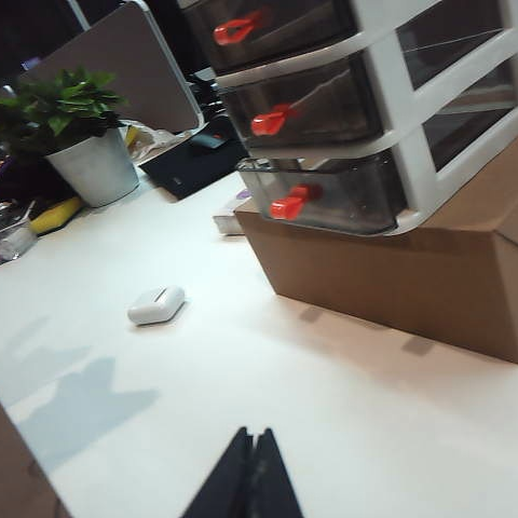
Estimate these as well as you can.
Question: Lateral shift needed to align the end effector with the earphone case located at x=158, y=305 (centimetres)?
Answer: left by 14.3

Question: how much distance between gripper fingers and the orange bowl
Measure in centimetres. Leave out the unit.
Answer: Can't see any orange bowl.

